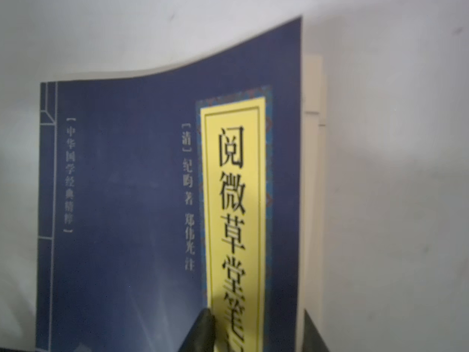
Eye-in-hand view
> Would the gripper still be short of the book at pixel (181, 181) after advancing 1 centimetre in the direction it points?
yes
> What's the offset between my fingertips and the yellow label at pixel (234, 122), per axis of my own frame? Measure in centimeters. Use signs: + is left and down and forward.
+0.4, -6.6, +2.1
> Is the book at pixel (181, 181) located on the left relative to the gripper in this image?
yes
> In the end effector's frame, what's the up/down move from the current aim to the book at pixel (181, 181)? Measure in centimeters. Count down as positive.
-4.3
